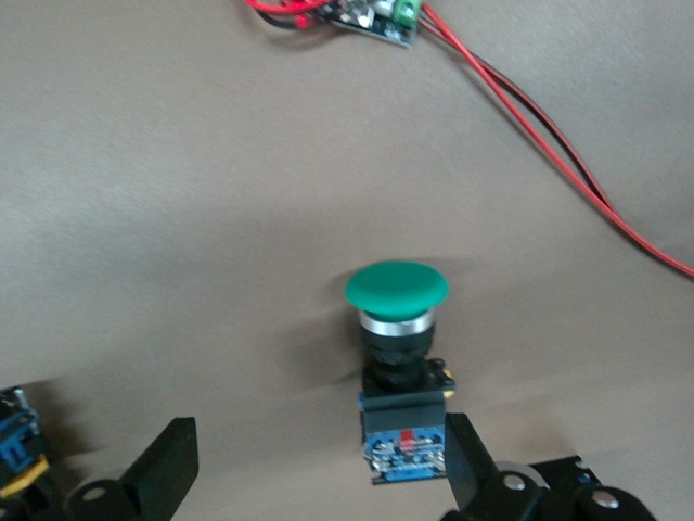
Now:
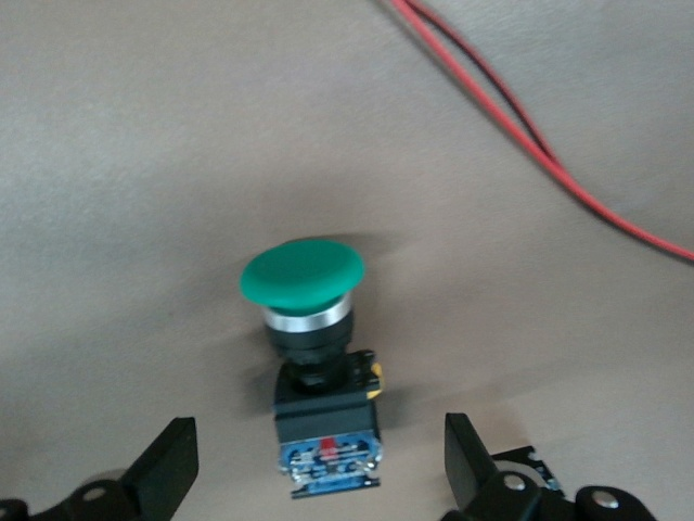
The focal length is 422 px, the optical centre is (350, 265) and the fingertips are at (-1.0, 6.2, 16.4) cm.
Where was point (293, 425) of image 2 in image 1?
[378, 417]
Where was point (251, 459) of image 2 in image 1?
[336, 447]
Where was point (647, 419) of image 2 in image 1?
[686, 436]
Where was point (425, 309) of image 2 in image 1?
[491, 324]
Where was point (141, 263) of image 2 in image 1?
[254, 273]
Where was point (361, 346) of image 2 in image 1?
[437, 353]
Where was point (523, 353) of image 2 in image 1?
[573, 368]
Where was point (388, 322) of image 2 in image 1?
[458, 335]
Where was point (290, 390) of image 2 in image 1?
[376, 387]
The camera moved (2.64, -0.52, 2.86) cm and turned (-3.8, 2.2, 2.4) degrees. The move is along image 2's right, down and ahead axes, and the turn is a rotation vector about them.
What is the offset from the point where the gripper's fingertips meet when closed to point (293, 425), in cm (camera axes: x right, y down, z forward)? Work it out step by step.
In image 1: (378, 417)
Lens distortion: small
With the camera's turn undone = (378, 417) rotated by (3.8, -2.2, -2.4) degrees = (367, 385)
Shift in x = 367 − 293 = 74 px
Pixels from centre = 367 − 350 = 17 px
Depth = (focal length × move right − pixels from centre × move ahead) ÷ shift = (422 × 2.64 − 17 × 2.86) ÷ 74 = (1114.08 − 48.62) ÷ 74 = 1065.46 ÷ 74 = 14.4 cm
Right of the camera = (x − centre x) × depth ÷ focal length = (293 − 350) × 14.4 ÷ 422 = -1.9 cm
Down from the camera = (y − centre y) × depth ÷ focal length = (425 − 265) × 14.4 ÷ 422 = 5.5 cm
Offset = (right, down, depth) − fingertips = (-1.9, 5.5, 14.4) − (-1.0, 6.2, 16.4) = (-0.9, -0.7, -2.0) cm
Between the fingers? yes
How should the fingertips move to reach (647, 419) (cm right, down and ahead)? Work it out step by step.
In image 1: (686, 436)
Lens distortion: small
With the camera's turn undone = (686, 436) rotated by (3.8, -2.2, -2.4) degrees = (659, 387)
Shift in y = 387 − 419 = -32 px
Pixels from centre = 387 − 265 = 122 px
Depth = (focal length × move down − pixels from centre × move ahead) ÷ shift = (422 × (-0.52) − 122 × 2.86) ÷ (-32) = (-219.44 − 348.92) ÷ (-32) = -568.36 ÷ (-32) = 17.8 cm
Right of the camera ≈ 12.7 cm
Down from the camera ≈ 6.6 cm
Offset = (right, down, depth) − fingertips = (12.7, 6.6, 17.8) − (-1.0, 6.2, 16.4) = (13.7, 0.4, 1.4) cm
Between the fingers? no
